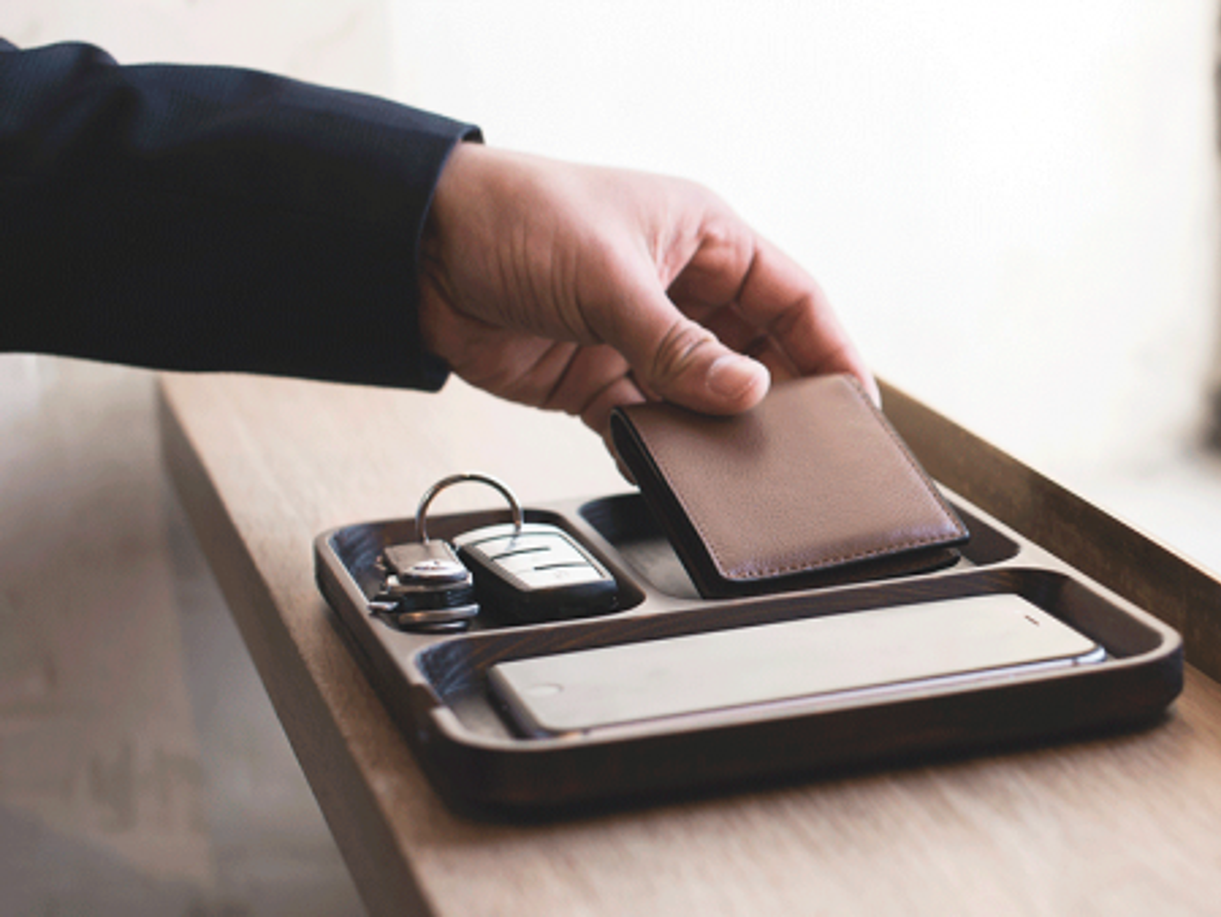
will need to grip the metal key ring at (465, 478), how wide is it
2.4 centimetres
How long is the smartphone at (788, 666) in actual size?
13.3 centimetres
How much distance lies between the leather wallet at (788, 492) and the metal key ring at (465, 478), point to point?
8.4 centimetres
